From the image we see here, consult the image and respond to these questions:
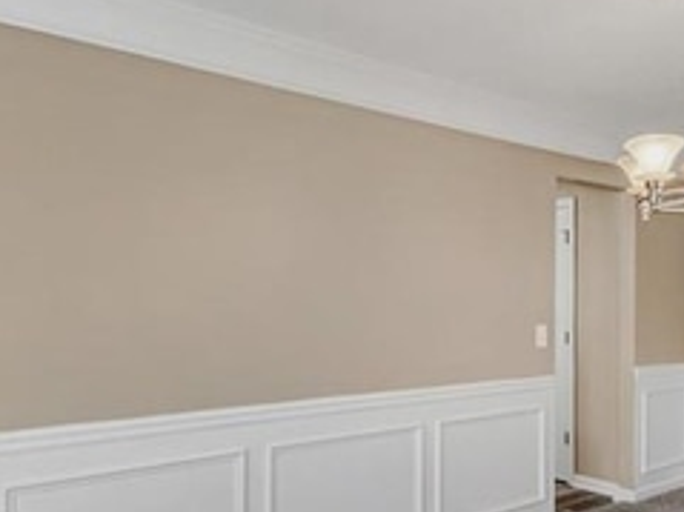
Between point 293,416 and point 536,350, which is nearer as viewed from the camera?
point 293,416

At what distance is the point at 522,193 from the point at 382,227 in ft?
3.44

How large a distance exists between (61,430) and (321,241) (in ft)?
4.25

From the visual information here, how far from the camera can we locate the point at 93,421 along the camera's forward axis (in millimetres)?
2952

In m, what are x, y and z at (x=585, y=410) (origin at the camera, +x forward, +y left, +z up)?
(5.08, -1.80, -1.14)

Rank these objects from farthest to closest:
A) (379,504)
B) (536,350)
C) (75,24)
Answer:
(536,350) → (379,504) → (75,24)

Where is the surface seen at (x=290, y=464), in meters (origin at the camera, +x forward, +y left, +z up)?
(3.36, 0.19, -0.94)

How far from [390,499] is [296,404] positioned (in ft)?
2.39

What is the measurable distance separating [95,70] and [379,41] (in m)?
1.12

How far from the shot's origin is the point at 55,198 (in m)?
2.92

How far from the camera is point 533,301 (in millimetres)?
4267

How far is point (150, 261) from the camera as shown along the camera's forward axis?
3093mm

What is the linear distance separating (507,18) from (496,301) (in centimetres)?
170

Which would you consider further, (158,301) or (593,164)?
(593,164)

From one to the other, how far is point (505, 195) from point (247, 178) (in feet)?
5.14

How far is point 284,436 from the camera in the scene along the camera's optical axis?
11.0 feet

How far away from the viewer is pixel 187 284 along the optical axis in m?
3.16

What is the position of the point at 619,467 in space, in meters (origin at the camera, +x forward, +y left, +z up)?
(4.75, -1.94, -1.48)

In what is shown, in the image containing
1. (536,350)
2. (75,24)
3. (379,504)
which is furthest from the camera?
(536,350)

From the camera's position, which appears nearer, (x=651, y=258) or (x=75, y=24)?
(x=75, y=24)

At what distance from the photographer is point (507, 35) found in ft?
10.2

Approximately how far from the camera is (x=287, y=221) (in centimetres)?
342

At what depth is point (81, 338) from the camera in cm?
295
